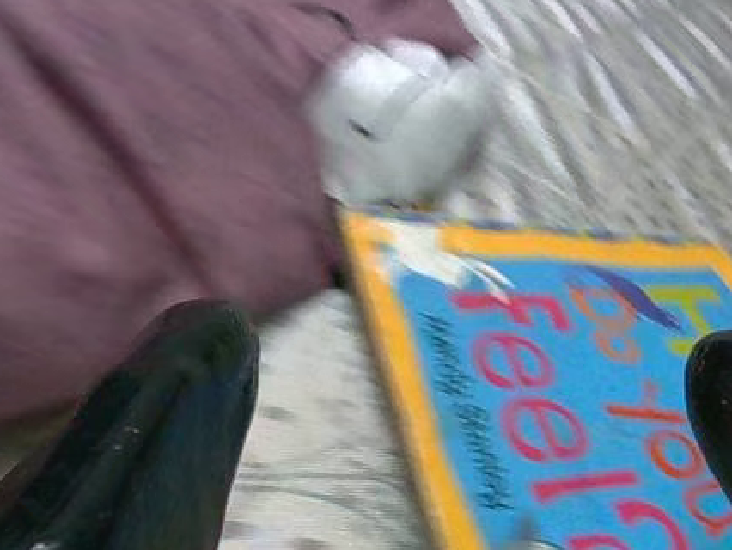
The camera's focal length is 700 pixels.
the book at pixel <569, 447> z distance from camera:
20.3 cm.
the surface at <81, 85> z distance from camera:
17.0 cm.
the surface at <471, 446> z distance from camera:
19.4 cm.
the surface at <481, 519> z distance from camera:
17.7 cm.
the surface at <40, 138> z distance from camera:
15.9 cm.
